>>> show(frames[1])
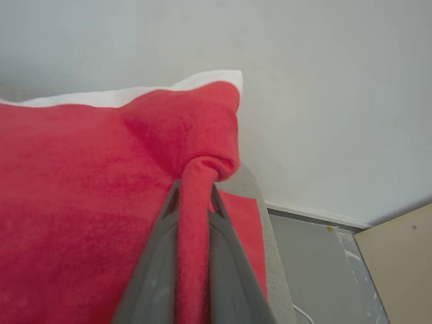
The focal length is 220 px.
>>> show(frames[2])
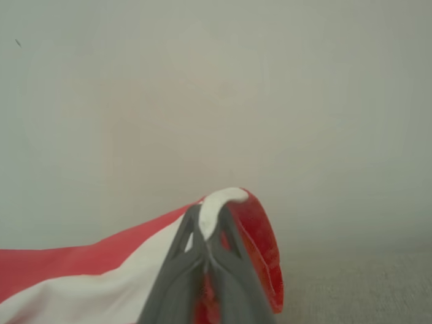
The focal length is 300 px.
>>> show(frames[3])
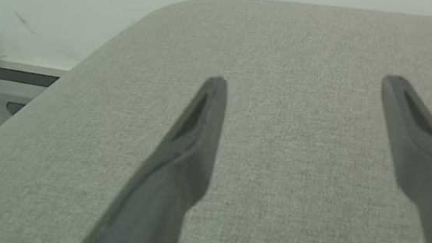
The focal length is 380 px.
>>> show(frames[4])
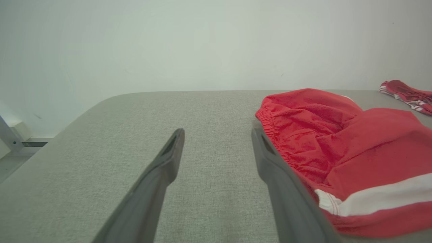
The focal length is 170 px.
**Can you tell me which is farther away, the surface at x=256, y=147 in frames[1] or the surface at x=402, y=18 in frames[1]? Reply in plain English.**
It would be the surface at x=256, y=147 in frames[1].

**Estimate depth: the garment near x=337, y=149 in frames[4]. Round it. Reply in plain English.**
Close to 0.22 m.

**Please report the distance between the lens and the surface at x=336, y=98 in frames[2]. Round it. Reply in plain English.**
Around 0.31 m.

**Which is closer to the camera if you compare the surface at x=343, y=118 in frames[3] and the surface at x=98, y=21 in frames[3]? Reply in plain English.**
The surface at x=343, y=118 in frames[3] is the nearer one.

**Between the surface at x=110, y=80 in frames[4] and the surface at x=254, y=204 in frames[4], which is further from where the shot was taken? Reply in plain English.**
The surface at x=110, y=80 in frames[4] lies farther out.

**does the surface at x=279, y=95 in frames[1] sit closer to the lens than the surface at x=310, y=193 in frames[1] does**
yes

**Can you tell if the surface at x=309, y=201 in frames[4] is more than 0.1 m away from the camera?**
no

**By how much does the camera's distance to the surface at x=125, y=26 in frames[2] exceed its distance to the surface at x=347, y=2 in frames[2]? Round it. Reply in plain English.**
Estimated 0.06 m.

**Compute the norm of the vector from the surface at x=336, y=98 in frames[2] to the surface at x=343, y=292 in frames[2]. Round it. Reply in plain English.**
Close to 0.19 m.

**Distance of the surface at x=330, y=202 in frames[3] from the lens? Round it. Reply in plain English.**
About 0.22 m from the camera.

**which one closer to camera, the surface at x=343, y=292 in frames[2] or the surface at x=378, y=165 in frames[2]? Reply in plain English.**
The surface at x=343, y=292 in frames[2] is closest.

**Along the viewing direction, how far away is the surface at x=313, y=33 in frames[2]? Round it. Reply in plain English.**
Somewhere near 0.29 m.

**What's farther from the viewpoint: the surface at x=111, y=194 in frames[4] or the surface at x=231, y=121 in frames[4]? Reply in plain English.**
The surface at x=231, y=121 in frames[4] is further away.

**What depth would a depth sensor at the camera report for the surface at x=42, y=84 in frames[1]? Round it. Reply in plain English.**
Looks like 0.35 m.

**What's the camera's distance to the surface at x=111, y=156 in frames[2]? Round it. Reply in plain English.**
Roughly 0.41 m from the viewpoint.

